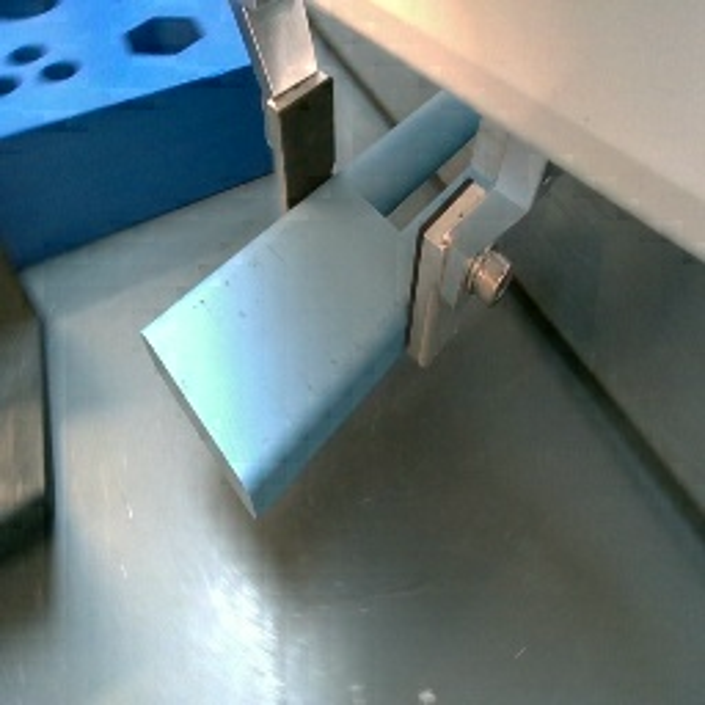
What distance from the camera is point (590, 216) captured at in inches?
7.23

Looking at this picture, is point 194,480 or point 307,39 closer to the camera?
point 307,39

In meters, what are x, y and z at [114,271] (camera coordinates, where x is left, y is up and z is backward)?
(0.115, 0.030, -0.214)

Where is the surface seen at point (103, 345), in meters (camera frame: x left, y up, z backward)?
(0.108, 0.002, -0.190)

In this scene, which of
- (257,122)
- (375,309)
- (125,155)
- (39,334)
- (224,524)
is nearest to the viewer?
(375,309)

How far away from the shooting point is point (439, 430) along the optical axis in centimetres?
17.2

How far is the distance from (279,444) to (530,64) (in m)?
0.083

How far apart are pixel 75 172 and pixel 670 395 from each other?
26.3 centimetres

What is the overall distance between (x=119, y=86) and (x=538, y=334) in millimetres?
215

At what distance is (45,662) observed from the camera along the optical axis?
130mm

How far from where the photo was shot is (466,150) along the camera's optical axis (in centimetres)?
23.2

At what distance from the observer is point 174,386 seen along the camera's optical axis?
12.3cm

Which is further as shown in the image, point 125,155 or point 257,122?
point 257,122

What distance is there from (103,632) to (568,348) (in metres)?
0.193

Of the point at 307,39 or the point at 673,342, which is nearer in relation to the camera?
the point at 307,39

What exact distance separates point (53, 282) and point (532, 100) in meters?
0.224

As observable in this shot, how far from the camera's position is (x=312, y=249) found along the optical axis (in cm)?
14.0

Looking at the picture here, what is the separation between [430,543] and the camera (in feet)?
0.491

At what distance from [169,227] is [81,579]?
13.9 centimetres

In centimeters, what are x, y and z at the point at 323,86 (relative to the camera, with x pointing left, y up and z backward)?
(0.7, 6.5, -14.0)

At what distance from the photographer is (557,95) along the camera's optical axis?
0.207ft

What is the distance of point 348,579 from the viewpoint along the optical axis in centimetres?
14.3

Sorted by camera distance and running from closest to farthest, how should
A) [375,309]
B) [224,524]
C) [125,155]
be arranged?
[375,309], [224,524], [125,155]
